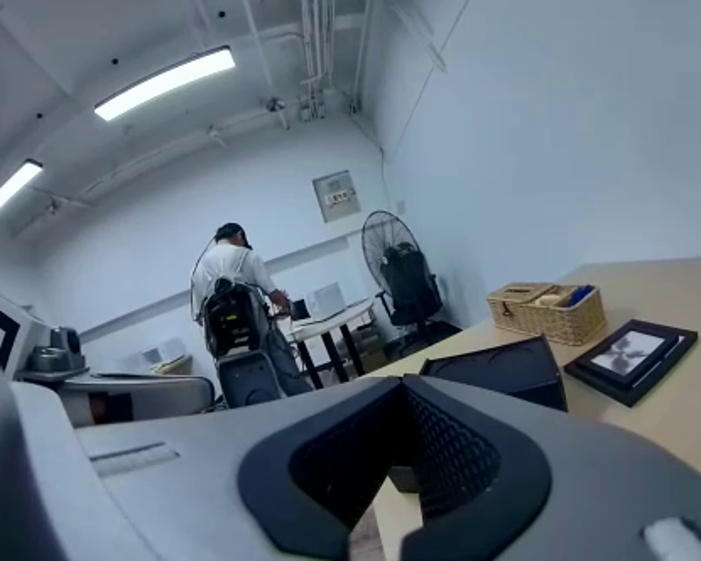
Distance of the spot at (233, 156) relative to the spot at (235, 195) (metres)? Return JSON.
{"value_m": 0.52}
Distance of the spot at (358, 310) relative to the spot at (230, 284) (metres)? Return JSON.
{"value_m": 1.08}
Distance of the spot at (321, 203) relative to the spot at (431, 261) (metres)? Return JSON.
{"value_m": 1.52}
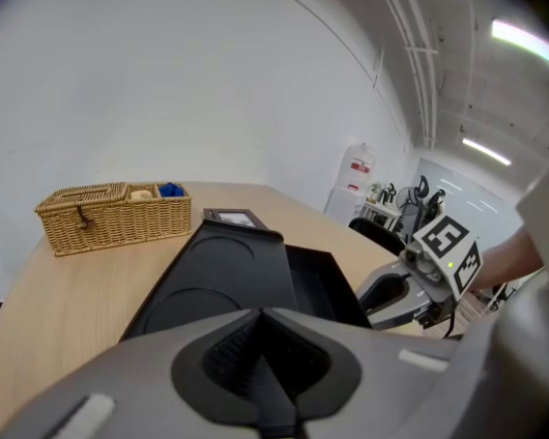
Distance of the spot at (243, 217) relative to the spot at (270, 94) (metres)? Return JSON.
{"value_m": 0.82}
Distance of the spot at (134, 130) relative to the spot at (222, 277) (metres)? Return JSON.
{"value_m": 0.80}
Distance of the spot at (276, 292) relative to the spot at (205, 252) (metres)? Return JSON.
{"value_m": 0.10}
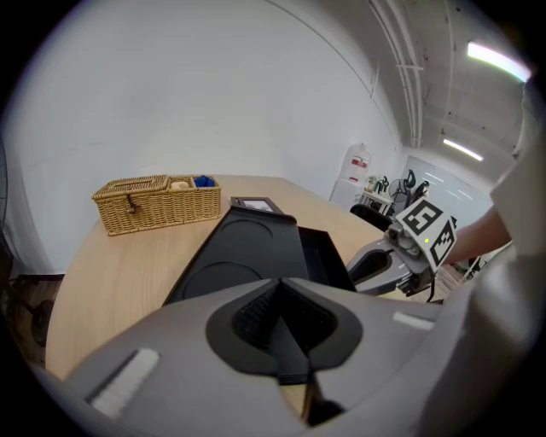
Distance of the spot at (352, 176) relative to the spot at (187, 270) (metres)? Return JSON.
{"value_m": 1.62}
Distance of the spot at (348, 161) relative to the spot at (231, 206) (metres)? Return JSON.
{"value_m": 1.50}
Distance of the spot at (310, 288) relative to the spot at (315, 206) (metres)? Return JSON.
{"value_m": 0.55}
